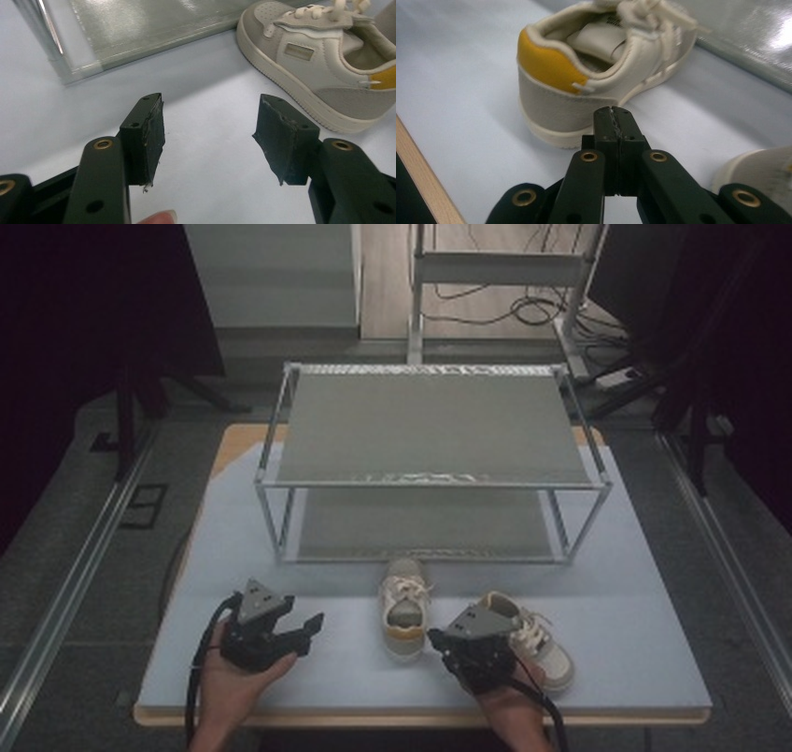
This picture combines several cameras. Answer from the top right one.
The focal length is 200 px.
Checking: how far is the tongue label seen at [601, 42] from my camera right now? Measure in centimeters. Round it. Estimated at 12 centimeters.
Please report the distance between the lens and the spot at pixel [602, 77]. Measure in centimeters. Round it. 10 centimeters or so.
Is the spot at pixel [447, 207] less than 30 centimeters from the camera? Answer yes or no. yes
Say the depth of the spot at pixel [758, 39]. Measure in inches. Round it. That's 8 inches.
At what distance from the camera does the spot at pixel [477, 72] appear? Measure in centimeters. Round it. Depth: 17 centimeters.
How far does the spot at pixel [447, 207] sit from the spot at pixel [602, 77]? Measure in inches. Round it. About 5 inches apart.
